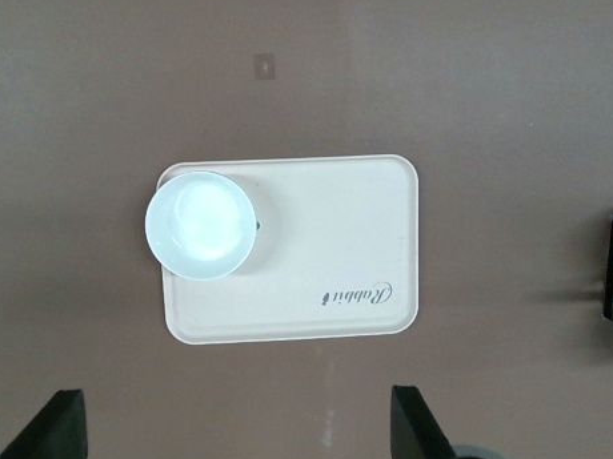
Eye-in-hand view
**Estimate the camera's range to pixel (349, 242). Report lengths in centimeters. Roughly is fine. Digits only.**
63

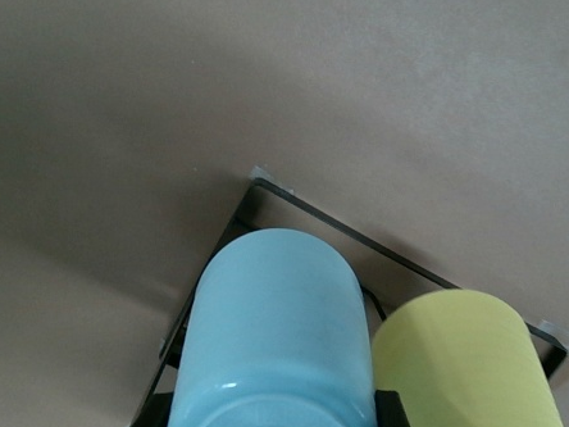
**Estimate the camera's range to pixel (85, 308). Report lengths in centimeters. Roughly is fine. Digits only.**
31

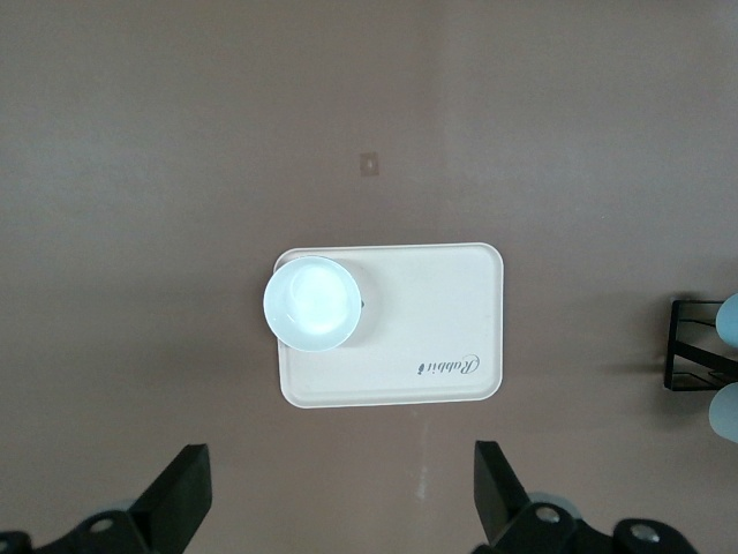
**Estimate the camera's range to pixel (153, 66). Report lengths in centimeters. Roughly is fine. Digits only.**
55

